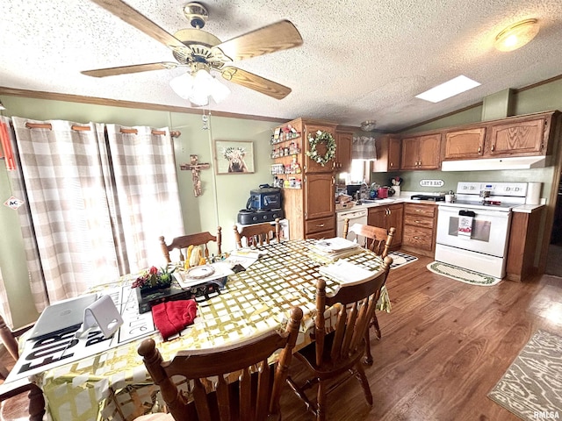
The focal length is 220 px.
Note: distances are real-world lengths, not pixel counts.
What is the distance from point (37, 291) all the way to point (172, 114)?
2.19 m

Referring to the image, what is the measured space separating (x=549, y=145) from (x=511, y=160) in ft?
1.20

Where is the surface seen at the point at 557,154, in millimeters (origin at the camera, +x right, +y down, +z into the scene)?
(3537, -714, 2822)

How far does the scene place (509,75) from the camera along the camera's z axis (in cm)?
263

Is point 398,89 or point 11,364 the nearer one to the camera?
point 11,364

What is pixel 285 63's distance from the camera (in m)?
1.91

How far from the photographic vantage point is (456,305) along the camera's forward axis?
2350mm

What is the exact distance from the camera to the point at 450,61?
2.17m

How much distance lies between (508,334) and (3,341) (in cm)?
338

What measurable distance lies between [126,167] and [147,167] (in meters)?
0.18

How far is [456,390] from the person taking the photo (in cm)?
146

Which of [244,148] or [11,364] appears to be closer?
[11,364]

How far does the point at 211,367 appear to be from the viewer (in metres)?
0.63

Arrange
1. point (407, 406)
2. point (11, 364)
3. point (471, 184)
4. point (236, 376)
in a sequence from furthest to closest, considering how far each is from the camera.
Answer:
1. point (471, 184)
2. point (11, 364)
3. point (407, 406)
4. point (236, 376)

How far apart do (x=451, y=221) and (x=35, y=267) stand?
493 cm

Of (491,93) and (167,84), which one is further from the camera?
(491,93)

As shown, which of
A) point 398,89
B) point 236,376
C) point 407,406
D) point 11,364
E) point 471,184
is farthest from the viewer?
point 471,184

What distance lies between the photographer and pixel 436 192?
4.02m

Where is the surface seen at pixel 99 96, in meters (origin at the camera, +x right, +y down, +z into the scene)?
(-1.78, -1.13, 2.17)

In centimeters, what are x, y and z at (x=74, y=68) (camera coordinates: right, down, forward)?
(-161, -110, 172)

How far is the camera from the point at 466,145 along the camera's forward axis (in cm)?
330

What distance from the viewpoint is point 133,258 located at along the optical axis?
2416 mm

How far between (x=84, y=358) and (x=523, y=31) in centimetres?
335
